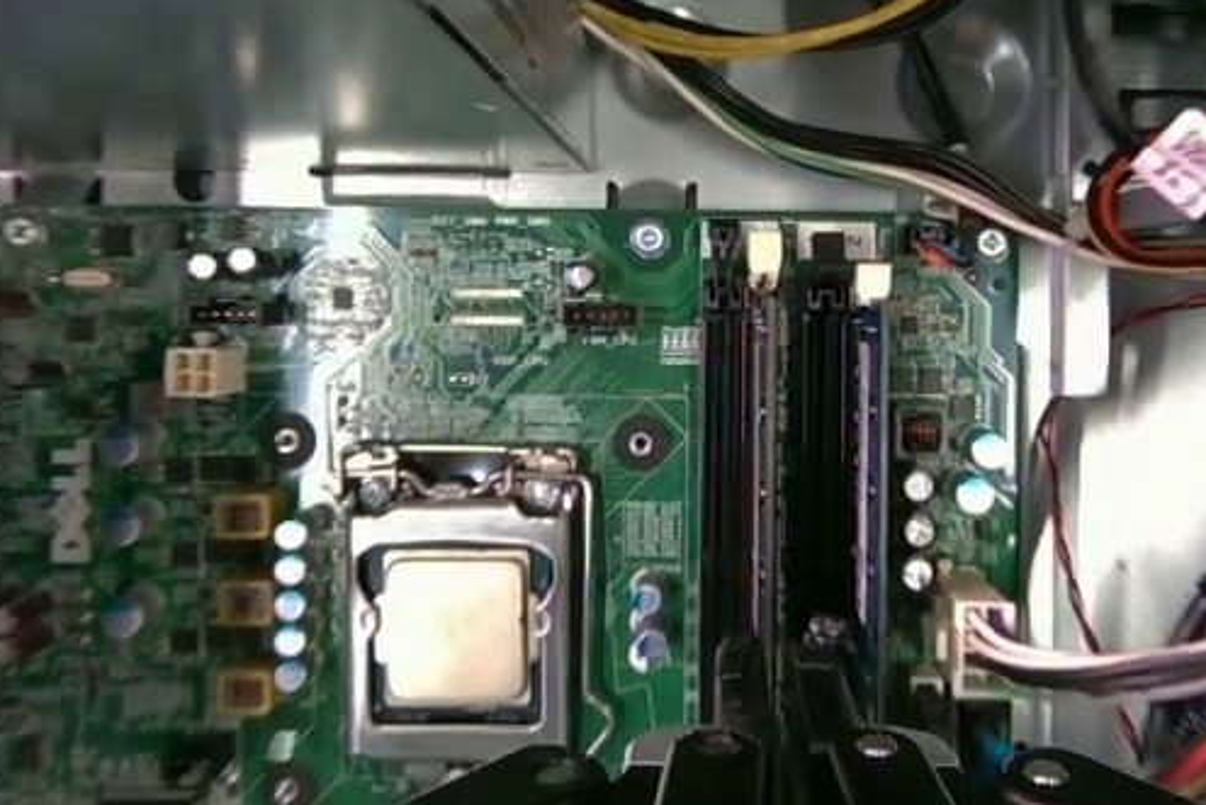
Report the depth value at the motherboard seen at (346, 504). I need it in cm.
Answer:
about 20.1 cm
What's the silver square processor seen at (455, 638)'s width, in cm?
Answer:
about 3.2 cm
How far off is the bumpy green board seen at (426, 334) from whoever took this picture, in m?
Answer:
about 0.205 m
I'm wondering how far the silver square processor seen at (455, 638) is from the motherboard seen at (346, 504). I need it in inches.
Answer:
about 1.4 in
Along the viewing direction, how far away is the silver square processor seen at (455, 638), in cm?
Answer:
about 20.0 cm
